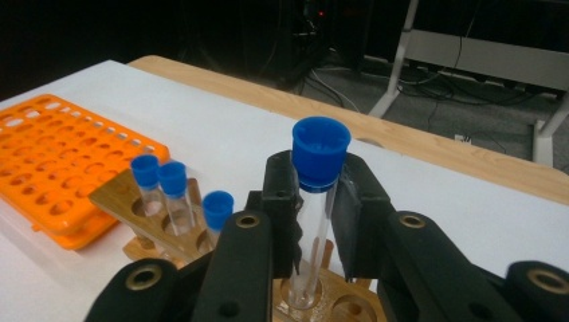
Question: Locate a blue-capped tube with one point.
Answer: (x=316, y=195)

